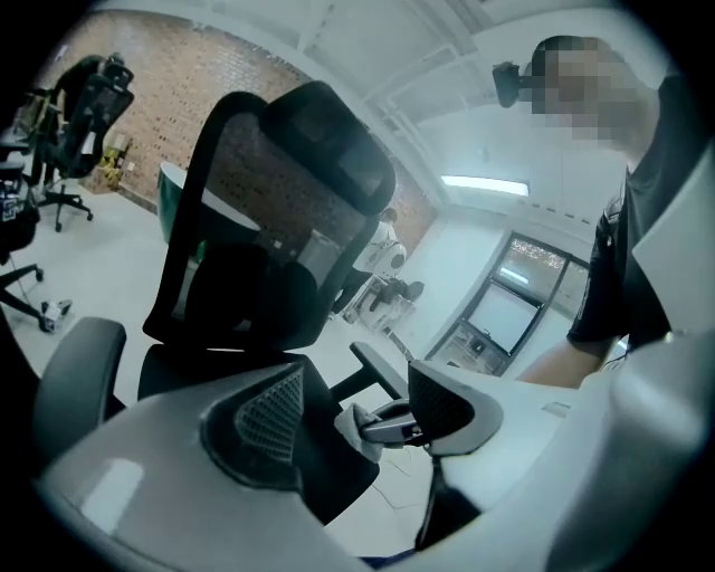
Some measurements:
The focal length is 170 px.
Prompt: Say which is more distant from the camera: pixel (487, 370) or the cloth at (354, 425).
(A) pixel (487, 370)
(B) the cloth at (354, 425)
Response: (A) pixel (487, 370)

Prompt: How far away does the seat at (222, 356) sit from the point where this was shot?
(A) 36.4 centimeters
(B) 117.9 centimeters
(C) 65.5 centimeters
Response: (A) 36.4 centimeters

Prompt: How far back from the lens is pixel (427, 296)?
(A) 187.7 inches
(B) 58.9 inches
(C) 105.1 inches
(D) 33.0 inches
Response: (C) 105.1 inches

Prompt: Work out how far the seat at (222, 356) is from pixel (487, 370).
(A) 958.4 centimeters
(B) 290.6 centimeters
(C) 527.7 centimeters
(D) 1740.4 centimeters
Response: (B) 290.6 centimeters

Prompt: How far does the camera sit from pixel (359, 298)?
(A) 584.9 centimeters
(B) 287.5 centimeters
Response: (B) 287.5 centimeters

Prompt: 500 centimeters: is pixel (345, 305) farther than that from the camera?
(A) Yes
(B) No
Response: (B) No

